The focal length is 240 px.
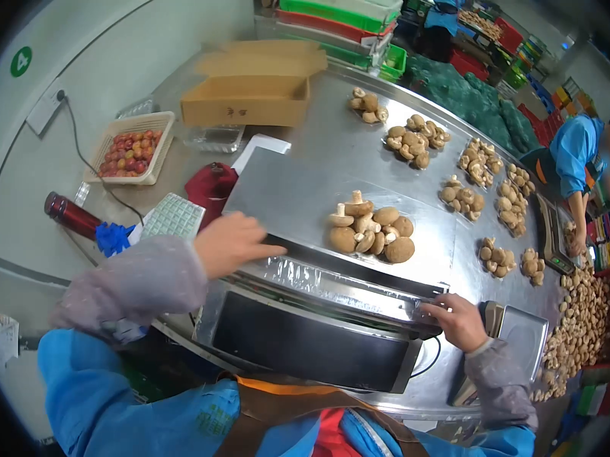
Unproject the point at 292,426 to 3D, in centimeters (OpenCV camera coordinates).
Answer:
(-1.7, 20.8, 18.1)

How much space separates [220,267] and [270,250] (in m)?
0.08

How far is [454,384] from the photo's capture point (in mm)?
473

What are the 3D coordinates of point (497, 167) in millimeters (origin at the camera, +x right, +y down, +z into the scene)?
(787, -249, 699)

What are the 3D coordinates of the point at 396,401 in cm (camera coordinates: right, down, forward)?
(24.4, 48.2, 48.2)

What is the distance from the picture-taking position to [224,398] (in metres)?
0.20

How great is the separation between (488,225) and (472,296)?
0.28 metres

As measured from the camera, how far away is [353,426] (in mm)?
201

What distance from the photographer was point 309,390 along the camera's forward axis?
27.1cm

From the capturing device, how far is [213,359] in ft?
1.49

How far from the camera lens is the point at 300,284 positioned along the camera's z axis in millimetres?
402

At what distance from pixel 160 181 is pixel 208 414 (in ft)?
2.21

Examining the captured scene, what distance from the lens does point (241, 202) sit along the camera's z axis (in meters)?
0.44

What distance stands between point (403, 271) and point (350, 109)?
1.895 feet

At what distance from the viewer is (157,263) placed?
24.3 cm

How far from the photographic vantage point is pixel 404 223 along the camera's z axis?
41.6cm
